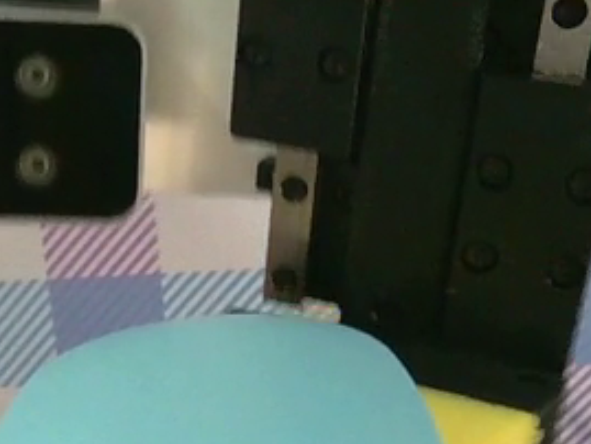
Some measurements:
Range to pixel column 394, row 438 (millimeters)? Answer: ~73 mm.
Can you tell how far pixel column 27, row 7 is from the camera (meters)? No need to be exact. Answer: ~0.16 m.
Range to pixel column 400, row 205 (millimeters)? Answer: ~161 mm.
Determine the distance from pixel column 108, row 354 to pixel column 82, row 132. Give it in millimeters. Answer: ~89 mm.
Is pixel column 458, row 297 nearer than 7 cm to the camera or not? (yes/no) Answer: No.
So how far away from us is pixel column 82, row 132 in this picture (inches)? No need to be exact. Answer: ~7 in.
